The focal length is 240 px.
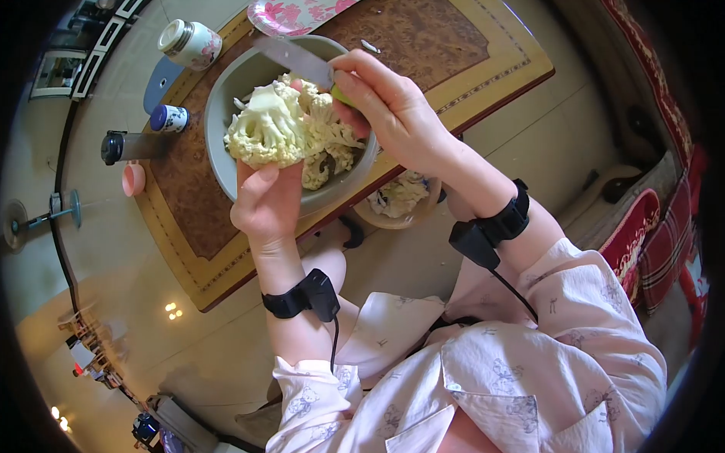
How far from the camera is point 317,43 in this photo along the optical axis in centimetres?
23.2

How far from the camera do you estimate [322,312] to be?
0.277m

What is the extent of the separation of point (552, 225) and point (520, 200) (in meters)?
0.066

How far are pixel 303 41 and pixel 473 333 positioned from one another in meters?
0.433

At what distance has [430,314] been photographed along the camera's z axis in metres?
0.419

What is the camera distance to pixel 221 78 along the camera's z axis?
0.844ft

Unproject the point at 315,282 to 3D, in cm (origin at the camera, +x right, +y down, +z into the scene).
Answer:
(-5.3, 6.3, 25.8)

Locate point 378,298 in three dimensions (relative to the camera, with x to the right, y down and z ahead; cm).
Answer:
(3.2, 14.2, 44.8)

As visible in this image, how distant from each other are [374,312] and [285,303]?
0.212m

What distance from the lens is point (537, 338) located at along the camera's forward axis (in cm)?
17.5

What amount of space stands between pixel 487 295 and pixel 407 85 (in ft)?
1.130

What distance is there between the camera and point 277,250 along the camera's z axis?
0.255m

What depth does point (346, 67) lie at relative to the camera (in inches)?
5.83

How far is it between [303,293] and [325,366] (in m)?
0.137

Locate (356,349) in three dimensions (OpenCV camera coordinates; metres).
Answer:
(-0.009, 0.213, 0.367)

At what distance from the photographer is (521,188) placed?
0.220 m

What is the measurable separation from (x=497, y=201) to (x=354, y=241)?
0.607m

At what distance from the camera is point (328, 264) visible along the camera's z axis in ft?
1.691
